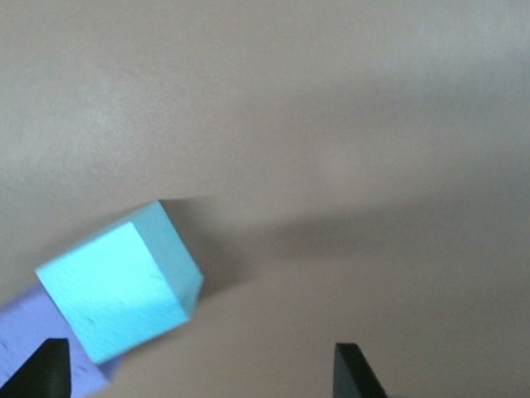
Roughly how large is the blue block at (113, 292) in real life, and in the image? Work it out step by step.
True span ≈ 7.8 cm
Opposite edges: (67, 320), (186, 251)
Span in the image = √((186 - 67)² + (320 - 251)²) = 138 px
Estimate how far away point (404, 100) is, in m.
0.267
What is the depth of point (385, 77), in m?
0.265
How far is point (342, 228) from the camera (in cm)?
28.1
